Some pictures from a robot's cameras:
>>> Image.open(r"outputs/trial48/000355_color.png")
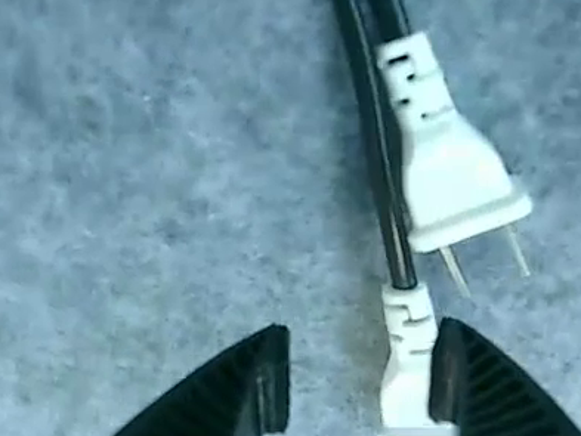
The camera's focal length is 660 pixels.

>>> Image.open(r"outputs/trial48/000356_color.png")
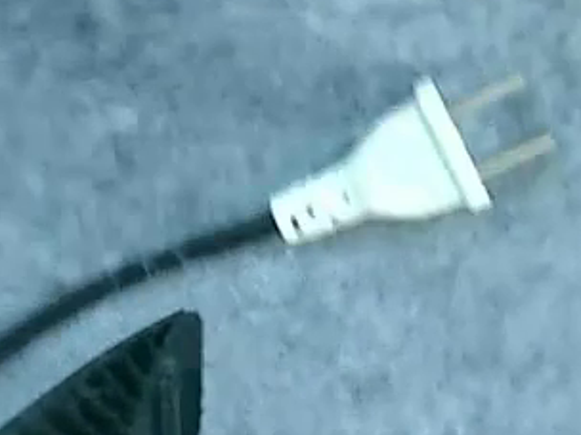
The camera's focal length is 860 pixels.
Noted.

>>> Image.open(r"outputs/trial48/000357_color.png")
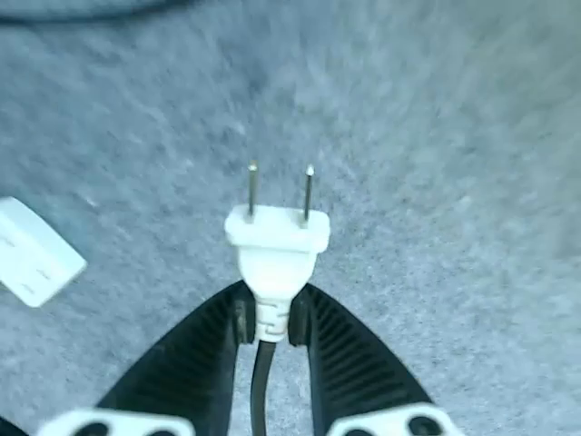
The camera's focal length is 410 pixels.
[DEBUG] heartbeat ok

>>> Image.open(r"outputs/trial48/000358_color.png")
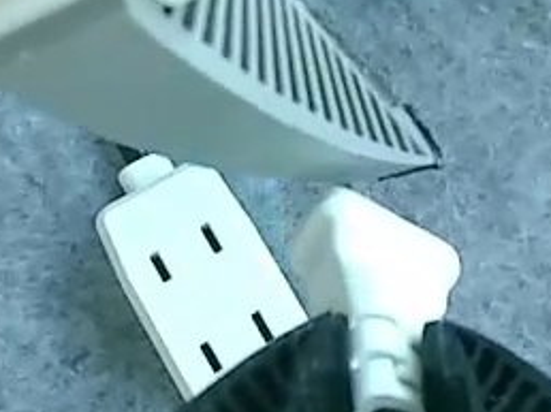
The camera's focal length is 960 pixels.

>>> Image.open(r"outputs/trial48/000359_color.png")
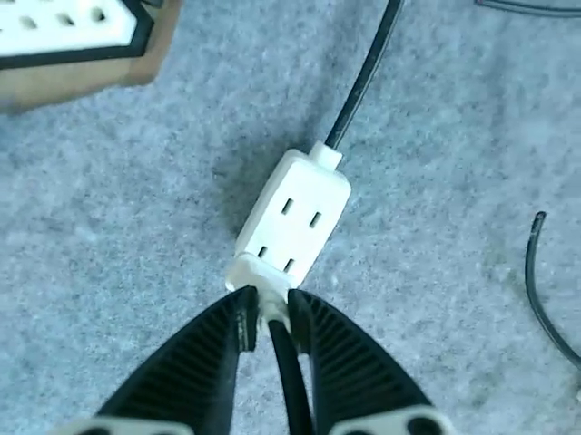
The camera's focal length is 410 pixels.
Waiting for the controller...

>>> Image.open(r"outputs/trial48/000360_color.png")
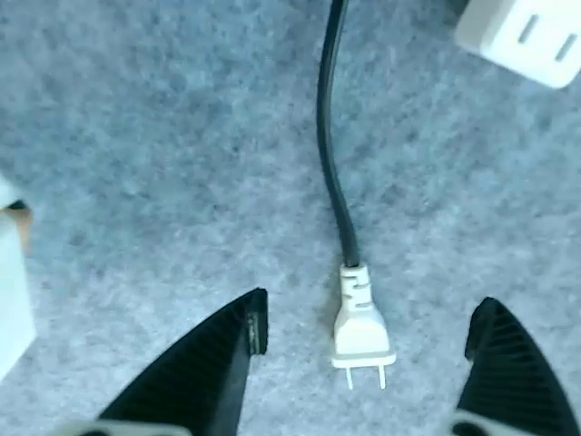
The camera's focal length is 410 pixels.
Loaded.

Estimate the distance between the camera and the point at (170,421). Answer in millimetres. The photo places the point at (170,421) at a depth of 76 millimetres.
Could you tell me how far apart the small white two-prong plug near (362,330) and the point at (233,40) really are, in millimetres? Between the small white two-prong plug near (362,330) and the point at (233,40), the distance is 105 millimetres.
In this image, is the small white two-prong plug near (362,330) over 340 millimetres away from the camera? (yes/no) No
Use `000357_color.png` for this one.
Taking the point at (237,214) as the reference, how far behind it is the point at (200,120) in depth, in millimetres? How much farther the point at (200,120) is than the point at (237,214) from the camera: 71 millimetres.
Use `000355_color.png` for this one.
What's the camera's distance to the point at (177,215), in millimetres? The distance between the lens and the point at (177,215) is 141 millimetres.
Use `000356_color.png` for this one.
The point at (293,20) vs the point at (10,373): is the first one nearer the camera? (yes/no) Yes
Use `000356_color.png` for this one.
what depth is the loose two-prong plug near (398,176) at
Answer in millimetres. From where the picture was taken, the loose two-prong plug near (398,176) is about 162 millimetres away.
